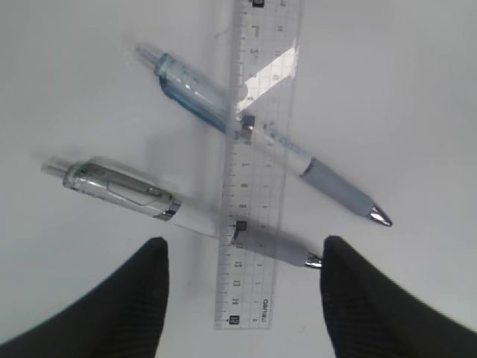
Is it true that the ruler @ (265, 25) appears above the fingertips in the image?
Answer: yes
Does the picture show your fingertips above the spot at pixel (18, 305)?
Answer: yes
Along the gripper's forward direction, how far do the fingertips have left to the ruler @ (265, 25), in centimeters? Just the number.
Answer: 7.4
